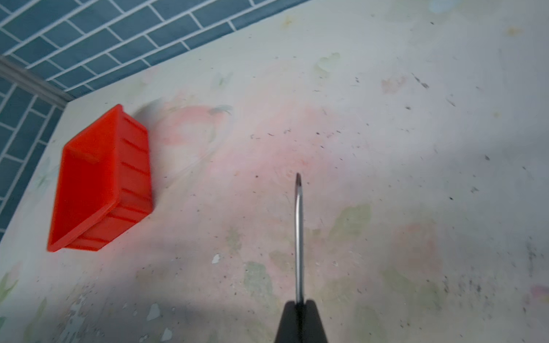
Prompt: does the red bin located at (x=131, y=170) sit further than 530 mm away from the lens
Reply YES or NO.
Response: NO

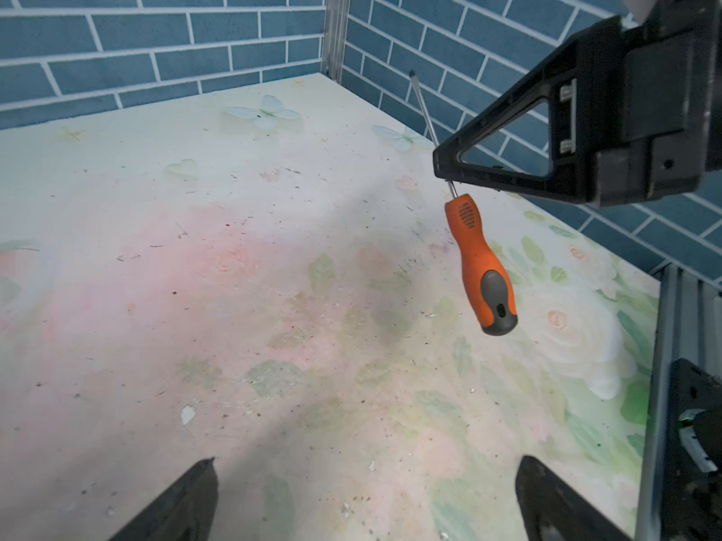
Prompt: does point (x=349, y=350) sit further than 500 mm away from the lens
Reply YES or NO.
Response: NO

